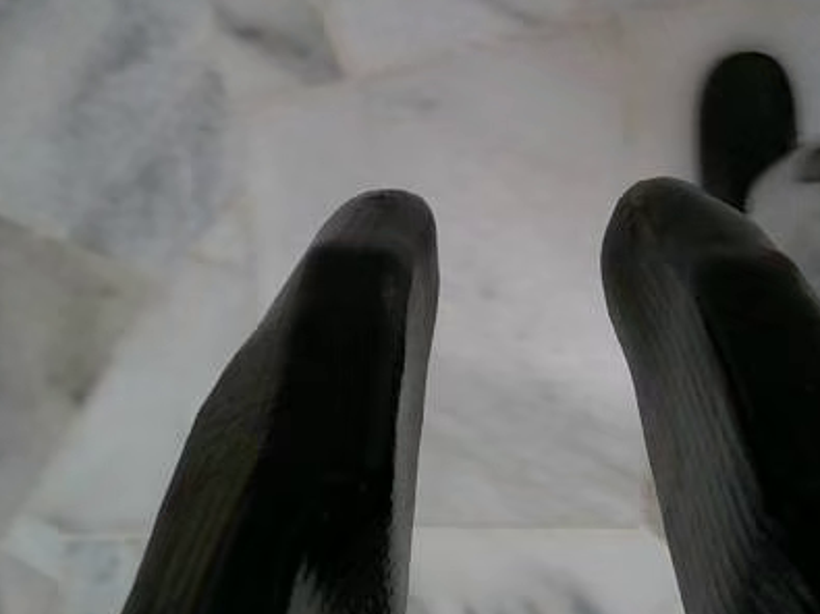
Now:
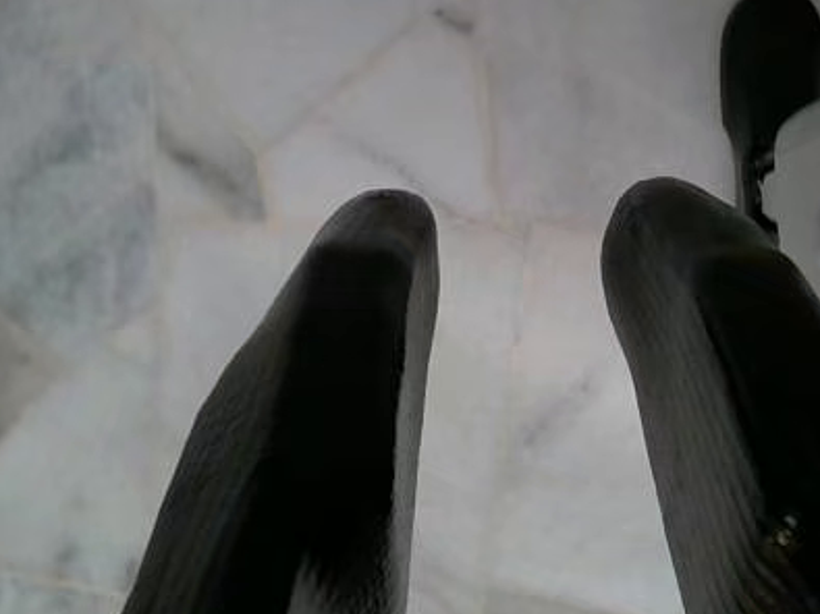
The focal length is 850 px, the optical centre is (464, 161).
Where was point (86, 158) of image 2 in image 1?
[145, 57]
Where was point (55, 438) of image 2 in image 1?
[152, 372]
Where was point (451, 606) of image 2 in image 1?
[602, 458]
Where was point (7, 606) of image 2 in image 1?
[126, 573]
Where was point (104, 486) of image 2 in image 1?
hidden
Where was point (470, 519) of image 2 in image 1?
[606, 354]
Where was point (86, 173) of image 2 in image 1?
[147, 73]
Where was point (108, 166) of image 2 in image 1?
[170, 60]
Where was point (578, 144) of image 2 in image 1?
out of view
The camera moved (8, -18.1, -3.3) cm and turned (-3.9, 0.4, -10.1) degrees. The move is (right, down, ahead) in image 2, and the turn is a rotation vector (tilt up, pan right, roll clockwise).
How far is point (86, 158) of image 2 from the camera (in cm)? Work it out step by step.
In image 1: (145, 57)
Lens distortion: small
Corrected for the turn = (145, 57) rotated by (3.9, -0.4, 10.1) degrees = (163, -58)
Parallax in y = -58 − 158 = -216 px
Pixels from centre = -58 − 161 = -219 px
Depth = (focal length × move down − pixels from centre × move ahead) / parallax = (850 × (-18.1) − (-219) × (-3.3)) / (-216) = (-15385 − 722.7) / (-216) = -16107.7 / (-216) = 74.6 cm
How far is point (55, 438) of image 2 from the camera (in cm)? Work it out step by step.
In image 1: (152, 372)
Lens distortion: small
Corrected for the turn = (152, 372) rotated by (3.9, -0.4, 10.1) degrees = (122, 255)
Parallax in y = 255 − 438 = -183 px
Pixels from centre = 255 − 161 = 94 px
Depth = (focal length × move down − pixels from centre × move ahead) / parallax = (850 × (-18.1) − 94 × (-3.3)) / (-183) = (-15385 − (-310.2)) / (-183) = -15074.8 / (-183) = 82.4 cm
